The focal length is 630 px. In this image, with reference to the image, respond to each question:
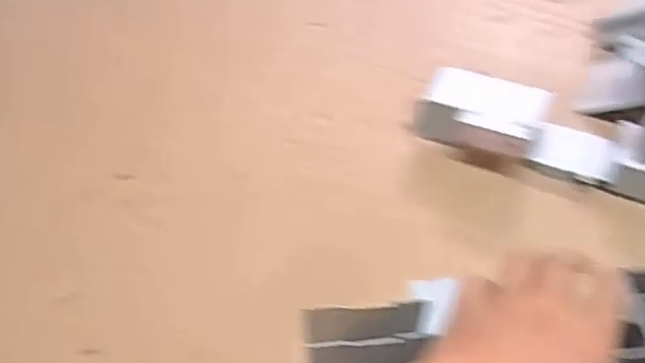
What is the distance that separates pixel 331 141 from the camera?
64.4 centimetres

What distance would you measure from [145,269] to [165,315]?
1.91 inches

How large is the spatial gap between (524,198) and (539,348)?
0.313m

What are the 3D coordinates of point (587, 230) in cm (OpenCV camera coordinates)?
(22.7, 4.2, 54.4)

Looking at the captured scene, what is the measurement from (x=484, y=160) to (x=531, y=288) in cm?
28.8

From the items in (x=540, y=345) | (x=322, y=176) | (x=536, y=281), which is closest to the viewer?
(x=540, y=345)

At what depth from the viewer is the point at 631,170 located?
564 mm

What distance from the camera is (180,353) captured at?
508 mm

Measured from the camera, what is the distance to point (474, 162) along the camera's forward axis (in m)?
0.618

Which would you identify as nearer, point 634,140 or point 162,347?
point 162,347

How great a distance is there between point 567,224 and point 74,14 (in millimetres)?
775

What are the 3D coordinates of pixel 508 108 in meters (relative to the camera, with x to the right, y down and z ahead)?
(0.180, -0.070, 0.613)

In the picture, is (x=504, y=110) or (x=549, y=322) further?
(x=504, y=110)

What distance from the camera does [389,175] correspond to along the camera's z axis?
622mm

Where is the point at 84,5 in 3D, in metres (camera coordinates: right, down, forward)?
(-0.369, -0.274, 0.983)

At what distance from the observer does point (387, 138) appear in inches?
25.36

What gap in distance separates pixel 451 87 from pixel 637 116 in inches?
7.07

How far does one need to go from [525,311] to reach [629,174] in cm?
30.4

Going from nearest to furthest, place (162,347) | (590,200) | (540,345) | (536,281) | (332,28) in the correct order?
(540,345) → (536,281) → (162,347) → (590,200) → (332,28)

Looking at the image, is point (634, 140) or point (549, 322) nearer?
point (549, 322)

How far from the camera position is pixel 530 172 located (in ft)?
1.963

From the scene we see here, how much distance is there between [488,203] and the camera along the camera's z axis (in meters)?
0.588

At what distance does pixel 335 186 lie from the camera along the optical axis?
0.615m
